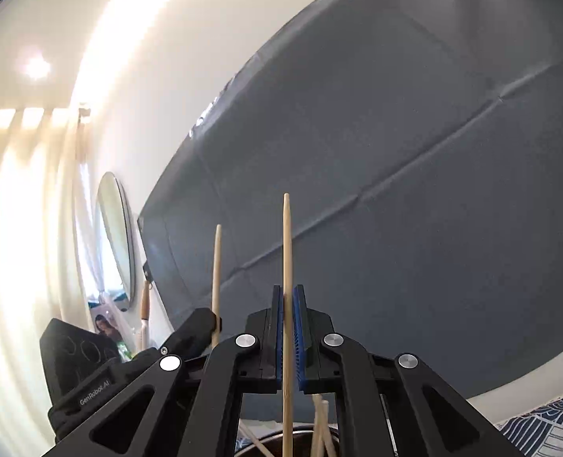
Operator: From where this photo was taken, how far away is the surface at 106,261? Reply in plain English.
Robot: 97.0 centimetres, roughly.
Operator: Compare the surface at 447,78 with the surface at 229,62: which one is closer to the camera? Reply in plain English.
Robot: Going with the surface at 447,78.
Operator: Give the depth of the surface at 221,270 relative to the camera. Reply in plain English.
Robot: 41.7 centimetres from the camera.
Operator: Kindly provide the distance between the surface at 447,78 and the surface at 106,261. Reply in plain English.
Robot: Somewhere around 134.9 centimetres.
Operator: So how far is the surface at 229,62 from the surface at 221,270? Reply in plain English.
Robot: About 38.7 centimetres, straight-line.
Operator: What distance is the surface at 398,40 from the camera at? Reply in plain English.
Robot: I'd say 20.6 centimetres.
